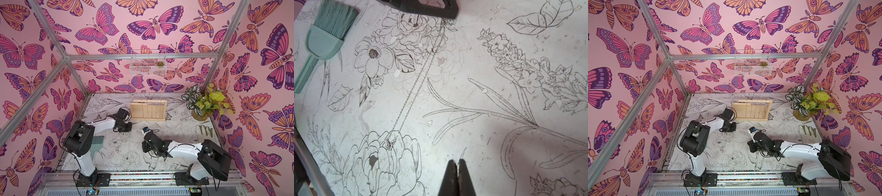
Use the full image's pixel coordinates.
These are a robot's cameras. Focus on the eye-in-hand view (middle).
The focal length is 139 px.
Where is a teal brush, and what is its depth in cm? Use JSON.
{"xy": [326, 32], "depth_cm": 27.6}
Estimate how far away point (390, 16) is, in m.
0.238
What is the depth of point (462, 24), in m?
0.185
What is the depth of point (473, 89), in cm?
16.1
